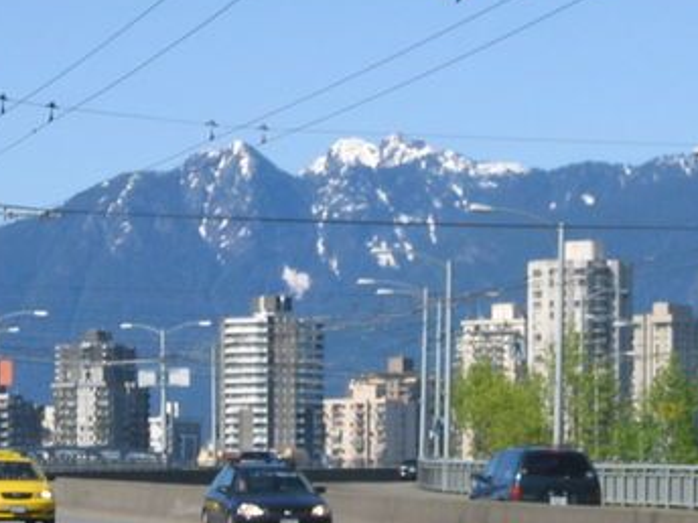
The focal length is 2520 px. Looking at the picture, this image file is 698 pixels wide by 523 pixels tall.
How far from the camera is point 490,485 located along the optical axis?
57078 mm

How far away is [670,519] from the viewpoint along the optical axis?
38.0 m

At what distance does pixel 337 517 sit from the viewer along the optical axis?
55754mm

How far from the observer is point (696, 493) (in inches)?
3071

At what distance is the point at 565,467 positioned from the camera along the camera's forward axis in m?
56.4

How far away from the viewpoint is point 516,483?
182 feet

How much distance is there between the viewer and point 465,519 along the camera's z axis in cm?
4692
